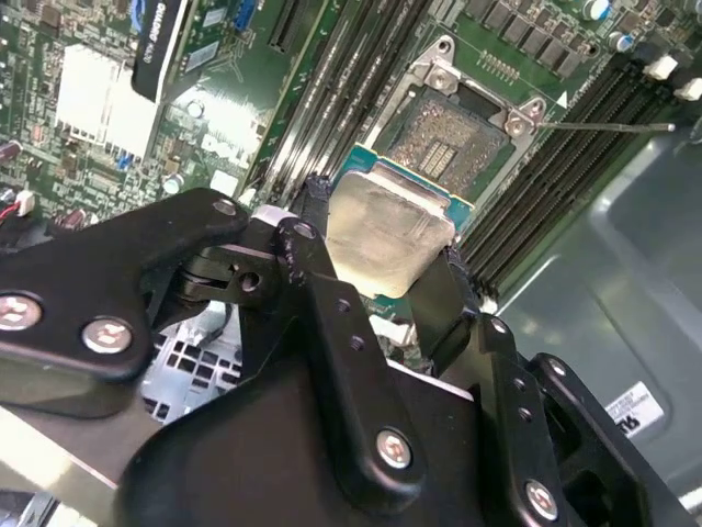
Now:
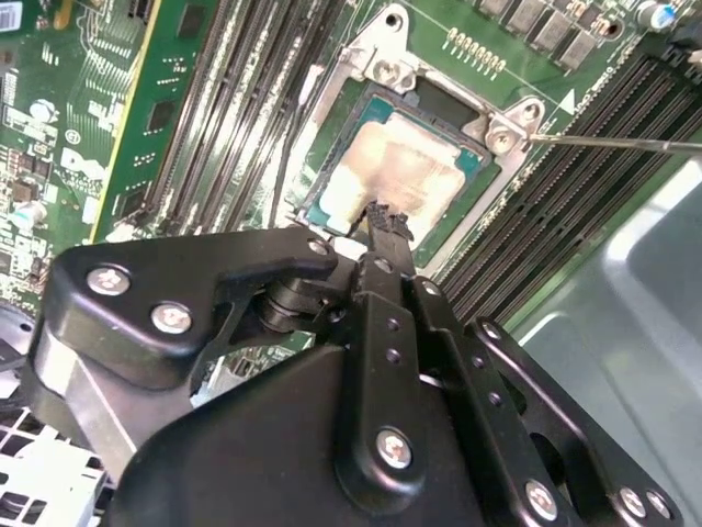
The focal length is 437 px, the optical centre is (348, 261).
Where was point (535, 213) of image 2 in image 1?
[540, 180]
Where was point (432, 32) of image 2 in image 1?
[470, 53]
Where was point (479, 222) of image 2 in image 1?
[499, 187]
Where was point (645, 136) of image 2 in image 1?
[617, 122]
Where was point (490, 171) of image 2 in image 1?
[508, 149]
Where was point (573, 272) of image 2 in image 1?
[568, 225]
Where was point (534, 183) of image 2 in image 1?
[539, 158]
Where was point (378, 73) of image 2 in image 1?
[433, 81]
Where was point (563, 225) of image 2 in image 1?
[560, 189]
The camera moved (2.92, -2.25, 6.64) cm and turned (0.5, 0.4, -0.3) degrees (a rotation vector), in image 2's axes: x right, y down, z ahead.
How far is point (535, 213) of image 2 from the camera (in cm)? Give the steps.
In image 1: (540, 180)
Lens distortion: small
Corrected for the turn = (540, 180) rotated by (-0.5, -0.4, 0.3) degrees = (536, 185)
Shift in y = 185 − 213 = -28 px
Pixels from centre = 185 − 261 = -76 px
Depth = (focal length × move down − pixels from centre × move ahead) / shift = (437 × (-2.25) − (-76) × 6.64) / (-28) = (-983.25 − (-504.64)) / (-28) = -478.61 / (-28) = 17.1 cm
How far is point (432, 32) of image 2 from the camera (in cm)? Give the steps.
In image 1: (470, 53)
Lens distortion: small
Corrected for the turn = (470, 53) rotated by (-0.5, -0.4, 0.3) degrees = (467, 59)
Shift in x = 467 − 432 = 35 px
Pixels from centre = 467 − 348 = 119 px
Depth = (focal length × move right − pixels from centre × move ahead) / shift = (437 × 2.92 − 119 × 6.64) / 35 = (1276.04 − 790.16) / 35 = 485.88 / 35 = 13.9 cm
